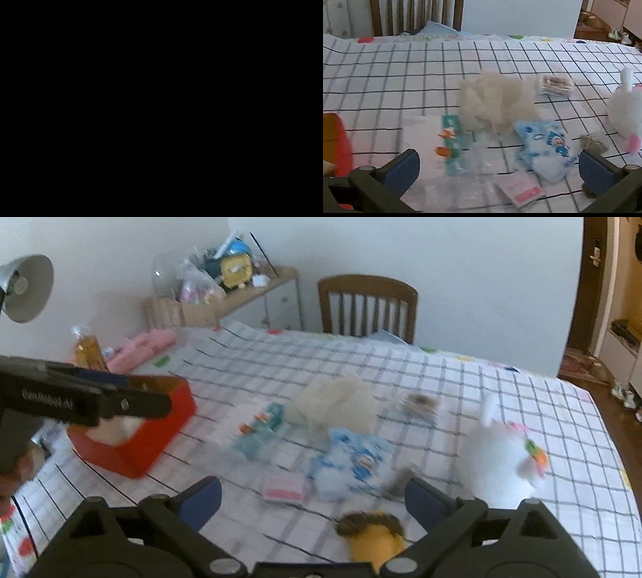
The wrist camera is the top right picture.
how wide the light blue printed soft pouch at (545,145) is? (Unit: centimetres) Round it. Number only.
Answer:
8
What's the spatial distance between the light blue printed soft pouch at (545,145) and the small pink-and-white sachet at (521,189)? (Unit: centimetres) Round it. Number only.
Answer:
9
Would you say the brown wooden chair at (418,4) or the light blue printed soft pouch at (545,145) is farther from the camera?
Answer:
brown wooden chair
